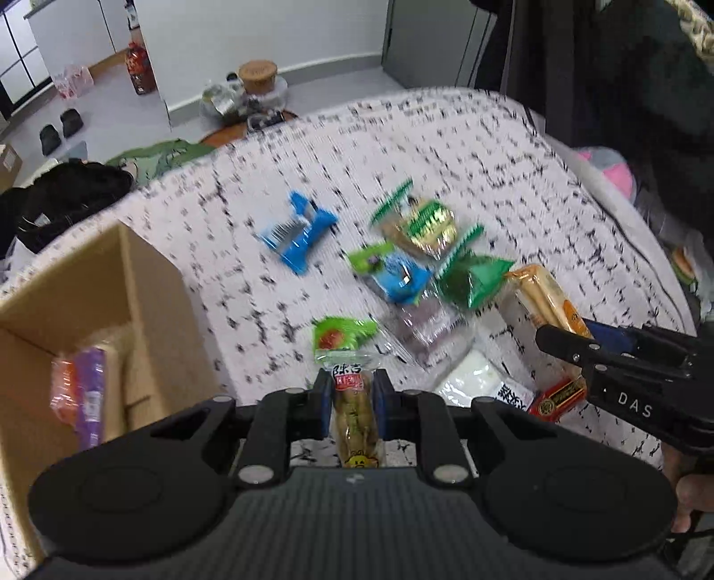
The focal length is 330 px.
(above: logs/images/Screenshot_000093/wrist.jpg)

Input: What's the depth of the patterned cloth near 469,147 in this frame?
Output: Approximately 31.5 cm.
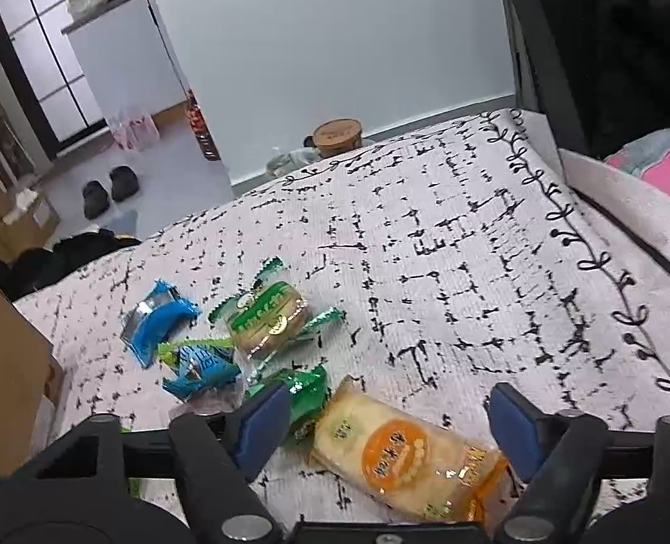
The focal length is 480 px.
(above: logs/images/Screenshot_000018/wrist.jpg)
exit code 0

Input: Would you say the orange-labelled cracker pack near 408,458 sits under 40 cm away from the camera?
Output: Yep
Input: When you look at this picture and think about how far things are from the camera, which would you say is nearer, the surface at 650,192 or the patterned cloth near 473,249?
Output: Should be the surface at 650,192.
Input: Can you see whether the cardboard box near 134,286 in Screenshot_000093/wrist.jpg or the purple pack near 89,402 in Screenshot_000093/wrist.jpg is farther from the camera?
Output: The purple pack is more distant.
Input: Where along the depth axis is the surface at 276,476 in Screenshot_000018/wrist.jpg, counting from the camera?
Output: Depth: 22.6 cm.
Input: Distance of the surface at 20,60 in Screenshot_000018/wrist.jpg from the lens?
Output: 243.0 cm from the camera.
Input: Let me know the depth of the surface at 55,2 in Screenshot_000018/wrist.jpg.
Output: Roughly 225.9 cm from the viewpoint.
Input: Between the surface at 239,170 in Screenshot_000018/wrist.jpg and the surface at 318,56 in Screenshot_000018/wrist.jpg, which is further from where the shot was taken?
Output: The surface at 239,170 in Screenshot_000018/wrist.jpg is more distant.
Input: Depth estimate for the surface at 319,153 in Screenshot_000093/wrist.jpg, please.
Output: 30.5 cm, roughly.
